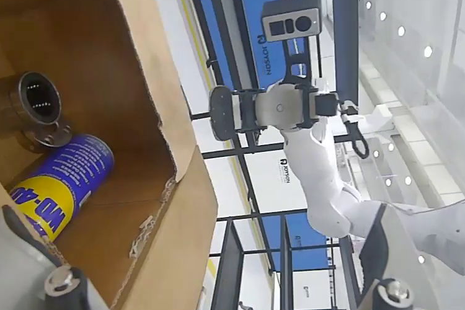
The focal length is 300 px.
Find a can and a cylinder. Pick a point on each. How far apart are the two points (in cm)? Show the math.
Can: at (52, 195), depth: about 28.4 cm
Cylinder: at (2, 106), depth: about 25.9 cm
Gap across the image: about 8.7 cm
Depth gap = 28.4 - 25.9 = 2.5 cm
Straight-line distance = sqrt(gap across the image^2 + depth gap^2) = sqrt(8.7^2 + 2.5^2) = 9.1 cm
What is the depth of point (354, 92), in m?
0.871
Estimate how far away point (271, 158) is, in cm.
346.1
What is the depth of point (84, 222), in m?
0.312
